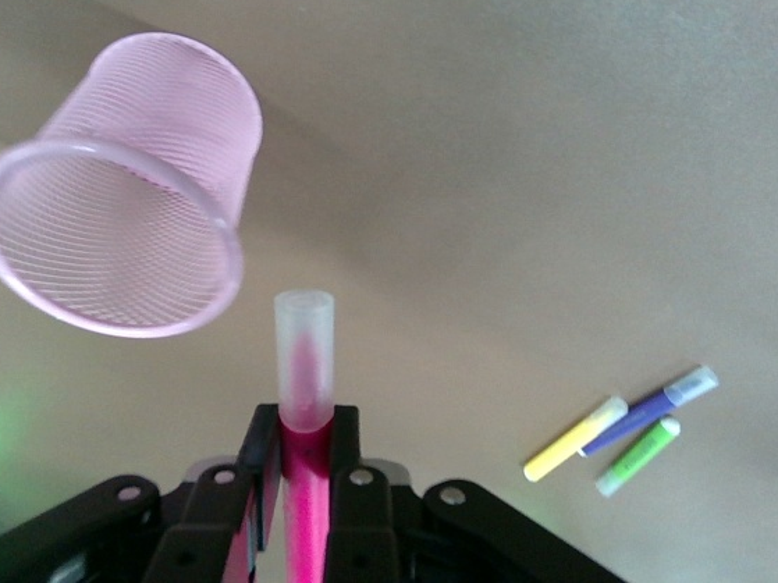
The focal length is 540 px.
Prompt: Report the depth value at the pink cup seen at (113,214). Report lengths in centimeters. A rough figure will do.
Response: 25

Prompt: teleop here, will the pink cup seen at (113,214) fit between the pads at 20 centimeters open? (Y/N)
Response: Y.

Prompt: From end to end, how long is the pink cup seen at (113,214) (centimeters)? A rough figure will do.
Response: 13

